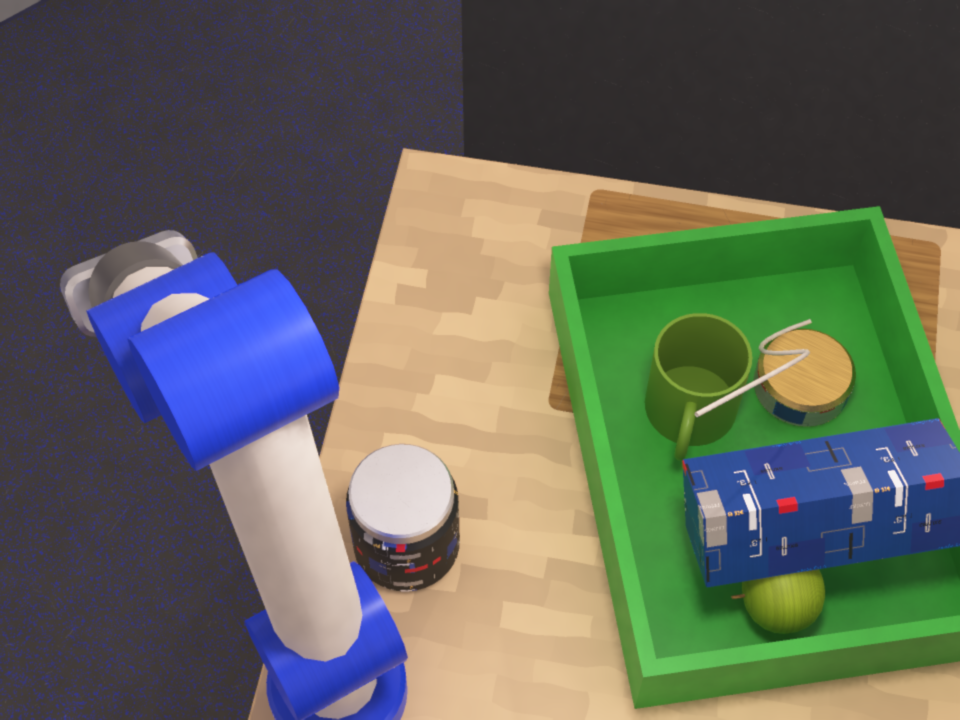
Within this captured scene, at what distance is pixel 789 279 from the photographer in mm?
1394

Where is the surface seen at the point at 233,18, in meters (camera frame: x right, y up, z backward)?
(-0.454, 0.628, -2.752)

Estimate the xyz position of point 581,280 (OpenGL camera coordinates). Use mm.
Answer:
(92, 72, -1357)

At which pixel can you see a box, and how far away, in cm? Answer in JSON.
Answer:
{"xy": [823, 502], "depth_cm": 112.5}

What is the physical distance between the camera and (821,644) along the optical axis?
1.134 metres

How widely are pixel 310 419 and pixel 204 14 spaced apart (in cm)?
88.7

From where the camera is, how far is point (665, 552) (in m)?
1.252

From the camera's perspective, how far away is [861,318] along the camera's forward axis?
137.2 centimetres

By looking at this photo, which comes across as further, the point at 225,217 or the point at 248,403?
the point at 225,217

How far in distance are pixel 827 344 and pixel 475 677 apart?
0.426 meters

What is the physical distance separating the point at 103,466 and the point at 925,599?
1.405 m

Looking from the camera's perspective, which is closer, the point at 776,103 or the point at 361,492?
the point at 361,492

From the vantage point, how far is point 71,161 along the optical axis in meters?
2.579

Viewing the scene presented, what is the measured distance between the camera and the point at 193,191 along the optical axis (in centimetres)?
254.5

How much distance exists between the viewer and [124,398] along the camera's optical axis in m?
2.336

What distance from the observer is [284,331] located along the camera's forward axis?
81.3 centimetres

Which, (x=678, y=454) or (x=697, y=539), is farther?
(x=678, y=454)

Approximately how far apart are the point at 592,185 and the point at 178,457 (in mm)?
1052
